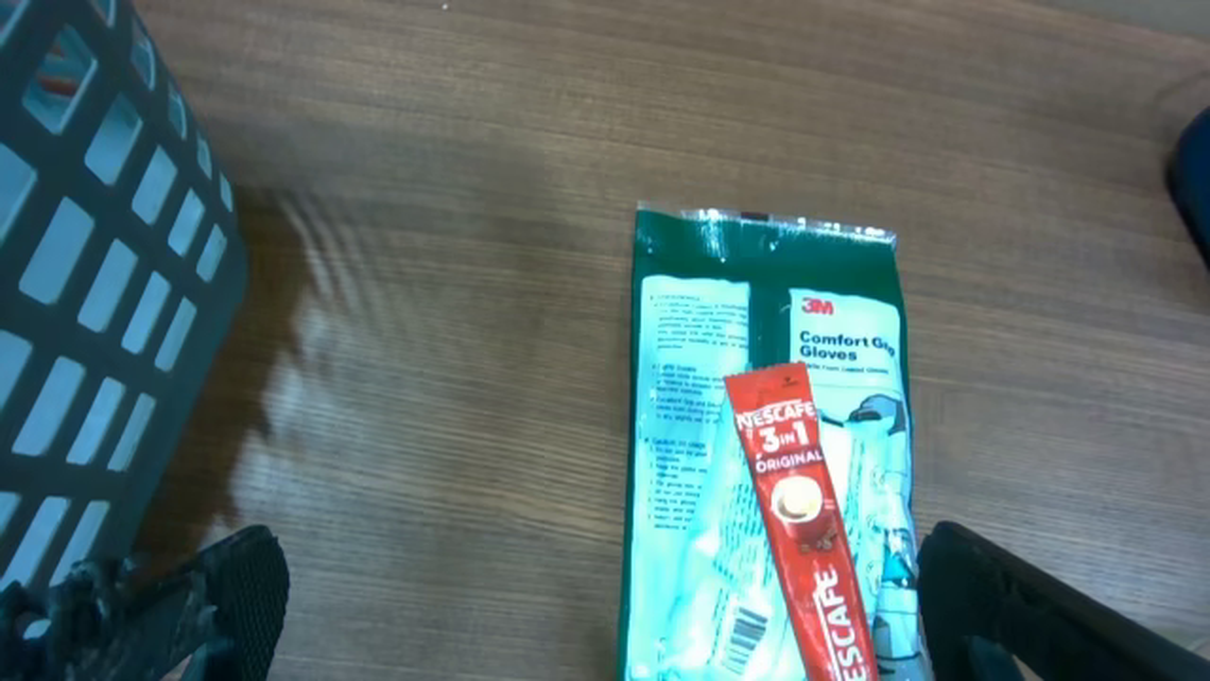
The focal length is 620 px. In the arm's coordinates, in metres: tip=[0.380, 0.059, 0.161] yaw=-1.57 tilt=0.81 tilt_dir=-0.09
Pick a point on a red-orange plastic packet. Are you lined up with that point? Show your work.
Red-orange plastic packet: at (770, 390)
Going straight down, the gripper lands at: (562, 564)
Offset right in the image ≈ 0.076 m
Offset up in the image ≈ 0.064 m
Image right, in the arm's axes = (cos(yaw), sin(yaw)) = (cos(-1.57), sin(-1.57)) = (0.001, -1.000)
Image up, in the arm's axes = (-sin(yaw), cos(yaw)) = (1.000, 0.001)
Move = offset right × image right + offset up × image up = 0.076 × (0.001, -1.000) + 0.064 × (1.000, 0.001) = (0.064, -0.076) m
New position = tip + move = (0.380, 0.059) + (0.064, -0.076) = (0.444, -0.017) m
Distance to move = √(0.064² + (-0.076)²) = 0.099 m
Lined up (within 0.02 m)? 0.099 ≥ 0.02, so no
